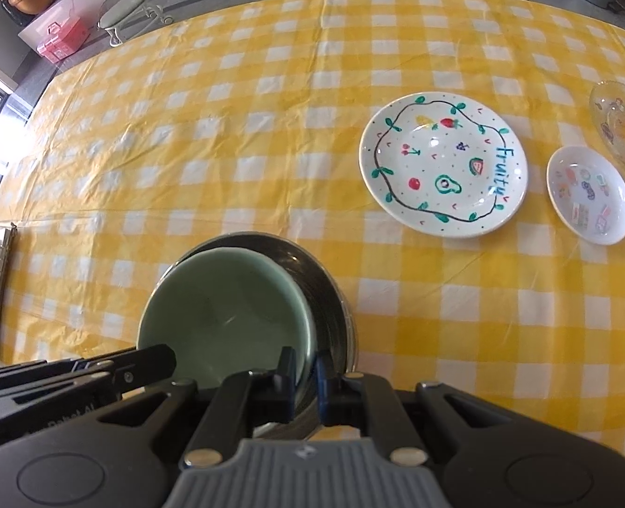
(1) How far off is the pale green bowl at (x=228, y=310) from the yellow checked tablecloth at (x=265, y=114)?
Solution: Approximately 24.2 centimeters
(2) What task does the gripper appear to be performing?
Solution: Stacking or unstacking bowls
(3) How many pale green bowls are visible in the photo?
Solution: One pale green bowl
(4) Please estimate how far the small white plate at (x=589, y=194) lies from the dark steel bowl at (x=330, y=296).
Solution: Approximately 27.4 centimeters
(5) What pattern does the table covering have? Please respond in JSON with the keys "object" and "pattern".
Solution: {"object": "table covering", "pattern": "checked"}
(6) Depth estimate for the small white plate at (x=589, y=194), please.
Solution: Approximately 24.5 centimeters
(7) How far off is the pale green bowl at (x=228, y=310) from whoever took this picture?
Solution: Approximately 18.2 centimeters
